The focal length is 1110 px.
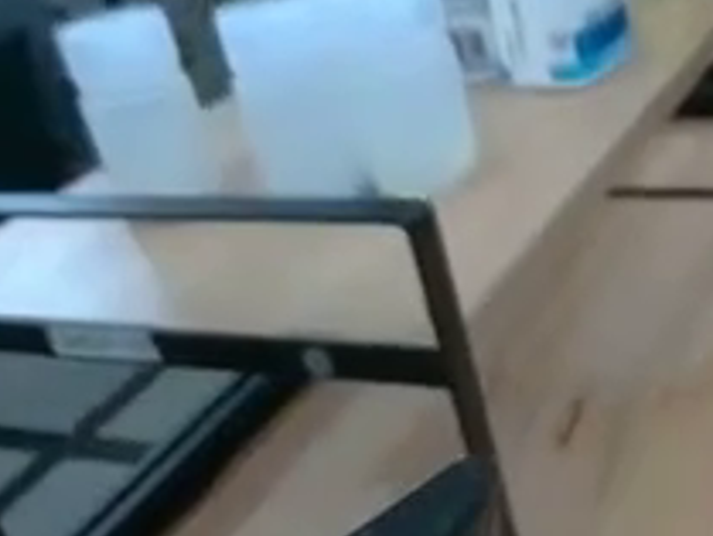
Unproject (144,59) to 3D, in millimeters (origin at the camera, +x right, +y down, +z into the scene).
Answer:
(-60, -62, 354)

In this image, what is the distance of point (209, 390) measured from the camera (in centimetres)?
54.4

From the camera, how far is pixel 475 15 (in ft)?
1.356

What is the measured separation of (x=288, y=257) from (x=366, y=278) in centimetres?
3.2

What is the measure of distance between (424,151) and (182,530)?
0.712 ft

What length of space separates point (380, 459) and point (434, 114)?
0.634 feet

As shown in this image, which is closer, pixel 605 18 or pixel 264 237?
pixel 264 237

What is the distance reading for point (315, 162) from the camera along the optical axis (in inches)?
13.25

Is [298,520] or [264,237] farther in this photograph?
[298,520]

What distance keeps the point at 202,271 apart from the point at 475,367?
9.6 centimetres

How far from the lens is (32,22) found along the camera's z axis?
11.393ft

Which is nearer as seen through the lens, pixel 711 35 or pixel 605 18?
pixel 605 18

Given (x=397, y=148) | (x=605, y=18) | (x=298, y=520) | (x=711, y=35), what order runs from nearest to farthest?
(x=397, y=148) < (x=605, y=18) < (x=711, y=35) < (x=298, y=520)

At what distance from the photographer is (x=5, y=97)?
3.410m

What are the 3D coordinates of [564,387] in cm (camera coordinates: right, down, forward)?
(9.3, 5.3, 48.7)

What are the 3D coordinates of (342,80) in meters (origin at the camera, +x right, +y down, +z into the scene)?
(-0.002, -0.052, 0.321)

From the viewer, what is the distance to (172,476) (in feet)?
1.584

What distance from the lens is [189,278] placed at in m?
0.323

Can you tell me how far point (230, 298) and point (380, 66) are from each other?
7.7cm

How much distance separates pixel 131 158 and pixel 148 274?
4.6cm

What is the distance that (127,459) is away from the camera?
50.1cm

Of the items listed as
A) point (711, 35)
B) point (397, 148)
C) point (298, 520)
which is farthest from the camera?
point (298, 520)

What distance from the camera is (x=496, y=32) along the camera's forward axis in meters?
0.406
